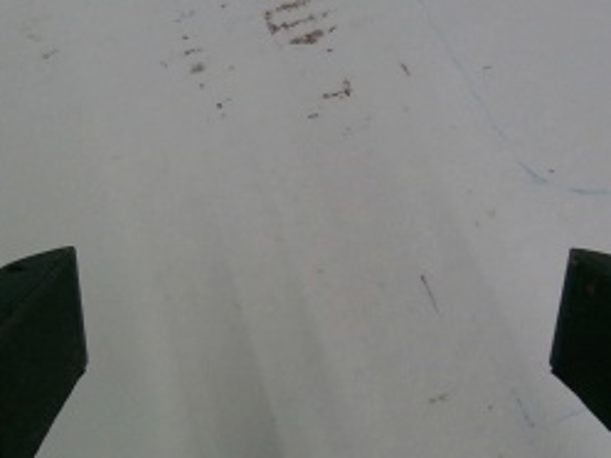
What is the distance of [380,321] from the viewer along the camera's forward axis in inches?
7.98

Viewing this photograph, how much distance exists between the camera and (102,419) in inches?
7.01

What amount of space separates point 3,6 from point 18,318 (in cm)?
23.5

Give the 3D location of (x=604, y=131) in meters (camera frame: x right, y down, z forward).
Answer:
(0.134, -0.044, 0.250)

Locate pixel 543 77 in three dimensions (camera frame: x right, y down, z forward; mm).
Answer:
(111, -71, 259)

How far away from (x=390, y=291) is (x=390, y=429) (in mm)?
50

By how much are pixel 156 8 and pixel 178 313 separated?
0.151 meters

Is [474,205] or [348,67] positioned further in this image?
[348,67]

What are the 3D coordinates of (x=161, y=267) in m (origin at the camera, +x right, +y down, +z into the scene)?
(-0.055, 0.015, 0.202)

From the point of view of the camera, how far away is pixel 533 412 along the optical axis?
195 millimetres

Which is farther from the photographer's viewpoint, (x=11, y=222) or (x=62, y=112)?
(x=62, y=112)

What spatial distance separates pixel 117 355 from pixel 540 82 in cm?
22.2

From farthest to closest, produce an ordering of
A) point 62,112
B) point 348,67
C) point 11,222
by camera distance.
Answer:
1. point 348,67
2. point 62,112
3. point 11,222

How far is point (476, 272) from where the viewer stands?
21.5 centimetres

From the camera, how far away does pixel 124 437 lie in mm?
176

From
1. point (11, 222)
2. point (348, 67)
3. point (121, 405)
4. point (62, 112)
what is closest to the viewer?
point (121, 405)

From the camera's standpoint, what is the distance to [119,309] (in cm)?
19.4

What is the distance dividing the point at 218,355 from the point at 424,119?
0.448 feet

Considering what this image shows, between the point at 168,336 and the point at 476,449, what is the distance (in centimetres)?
11.5

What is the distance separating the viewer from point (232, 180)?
0.220 metres

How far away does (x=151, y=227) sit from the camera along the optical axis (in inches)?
8.20

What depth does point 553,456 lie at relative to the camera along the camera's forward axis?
0.189 metres

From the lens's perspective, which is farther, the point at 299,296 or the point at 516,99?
the point at 516,99
